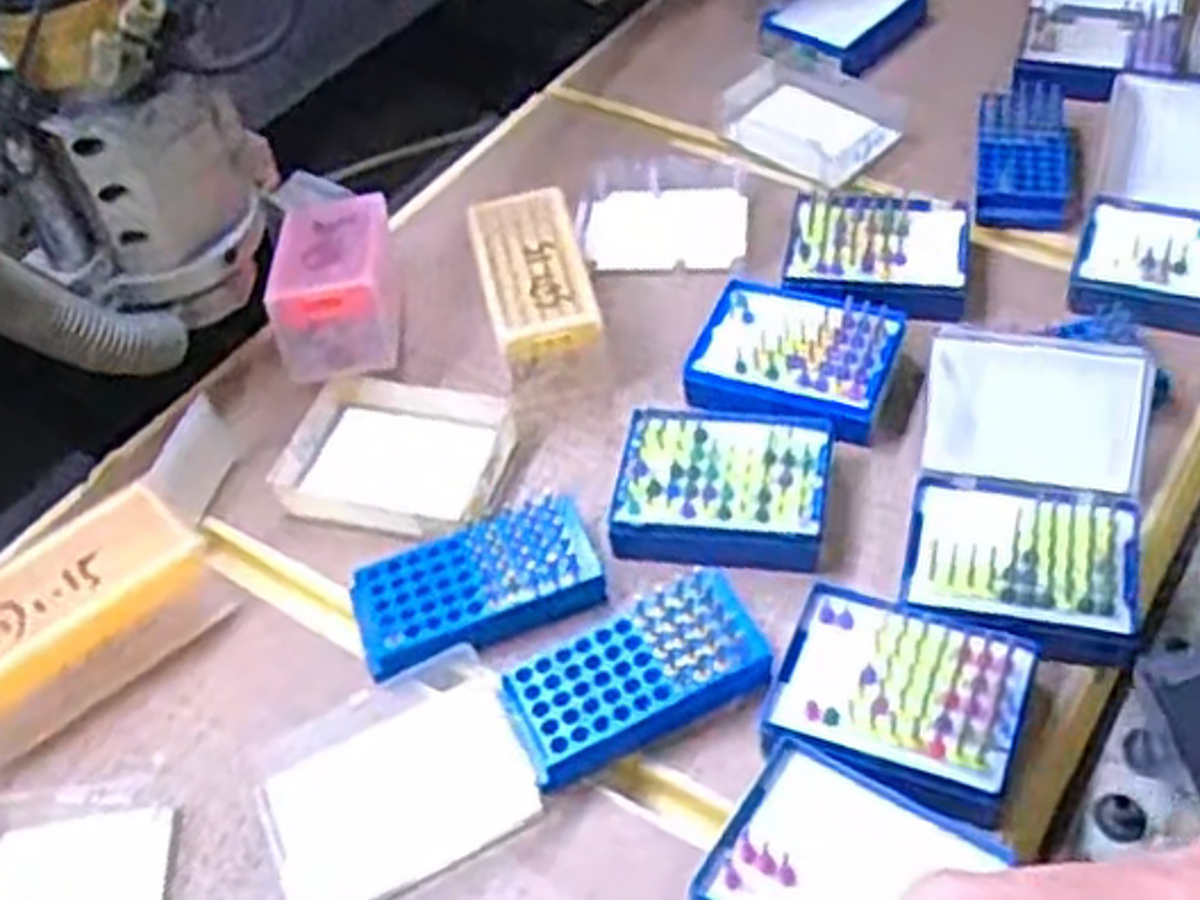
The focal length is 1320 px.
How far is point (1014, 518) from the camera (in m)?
0.594
